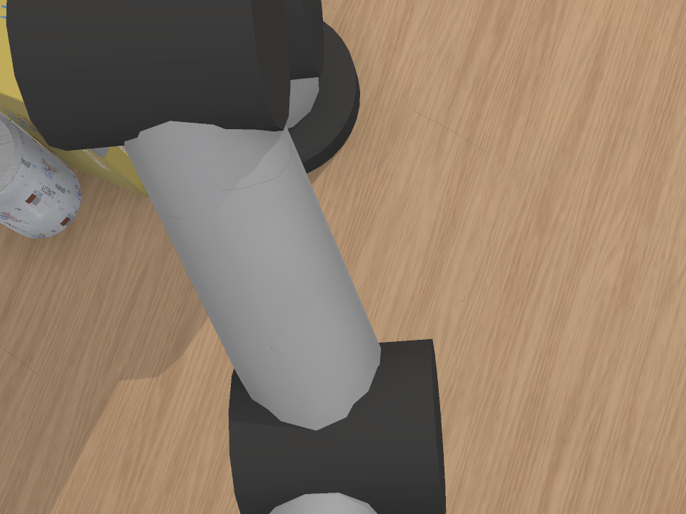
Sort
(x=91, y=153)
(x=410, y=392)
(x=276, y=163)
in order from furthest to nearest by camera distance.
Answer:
(x=91, y=153) > (x=410, y=392) > (x=276, y=163)

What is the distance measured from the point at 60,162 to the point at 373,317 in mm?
271

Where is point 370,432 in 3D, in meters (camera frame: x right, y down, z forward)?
(0.015, 0.093, 0.568)

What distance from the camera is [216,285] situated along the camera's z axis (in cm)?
54.1

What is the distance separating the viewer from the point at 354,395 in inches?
22.51

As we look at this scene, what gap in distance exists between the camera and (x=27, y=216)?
0.800 metres

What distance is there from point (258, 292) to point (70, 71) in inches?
5.54

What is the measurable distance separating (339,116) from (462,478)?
284 mm

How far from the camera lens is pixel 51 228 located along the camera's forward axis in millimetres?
839

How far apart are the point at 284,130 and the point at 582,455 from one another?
367mm

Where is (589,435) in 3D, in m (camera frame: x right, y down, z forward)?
(0.177, 0.129, 0.772)

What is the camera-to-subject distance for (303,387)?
56.1cm

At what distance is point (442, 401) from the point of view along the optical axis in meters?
0.791

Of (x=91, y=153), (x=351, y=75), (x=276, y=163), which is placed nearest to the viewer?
(x=276, y=163)

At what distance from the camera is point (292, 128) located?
2.675 ft

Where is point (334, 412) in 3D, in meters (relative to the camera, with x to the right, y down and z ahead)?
(-0.004, 0.082, 0.569)

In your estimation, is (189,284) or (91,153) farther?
(189,284)

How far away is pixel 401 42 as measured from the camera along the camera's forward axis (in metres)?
0.857

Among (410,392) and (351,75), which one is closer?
(410,392)

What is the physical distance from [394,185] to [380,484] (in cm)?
31.6

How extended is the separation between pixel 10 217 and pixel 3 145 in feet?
0.218

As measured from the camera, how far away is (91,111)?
49.2cm

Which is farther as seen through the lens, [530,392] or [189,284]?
[189,284]
